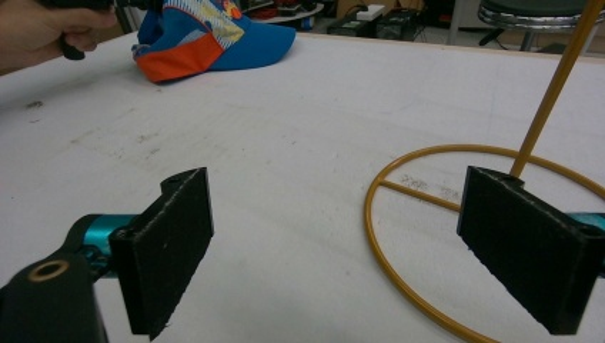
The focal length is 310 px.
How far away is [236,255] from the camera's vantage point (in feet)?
0.61

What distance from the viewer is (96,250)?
67 millimetres

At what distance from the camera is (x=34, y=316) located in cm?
4.6

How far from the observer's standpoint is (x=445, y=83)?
1.113ft

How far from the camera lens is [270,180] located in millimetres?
239

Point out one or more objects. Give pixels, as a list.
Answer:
- wire hat stand (421,195)

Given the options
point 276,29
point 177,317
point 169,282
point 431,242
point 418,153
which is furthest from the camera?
point 276,29

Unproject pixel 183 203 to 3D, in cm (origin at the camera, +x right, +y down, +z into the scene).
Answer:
(-3.1, 0.9, 8.1)

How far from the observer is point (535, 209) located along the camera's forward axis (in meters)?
0.07

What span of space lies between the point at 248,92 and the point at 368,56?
17.6 centimetres

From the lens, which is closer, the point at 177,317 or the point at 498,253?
the point at 498,253

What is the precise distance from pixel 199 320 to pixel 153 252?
0.11m

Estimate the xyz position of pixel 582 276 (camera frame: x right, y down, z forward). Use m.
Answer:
(0.058, 0.022, 0.063)

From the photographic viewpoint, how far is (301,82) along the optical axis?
374 mm

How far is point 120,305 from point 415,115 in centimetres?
27.3

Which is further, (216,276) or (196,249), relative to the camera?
(216,276)

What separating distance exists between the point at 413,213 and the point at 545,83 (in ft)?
0.82

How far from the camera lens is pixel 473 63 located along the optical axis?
0.38 meters
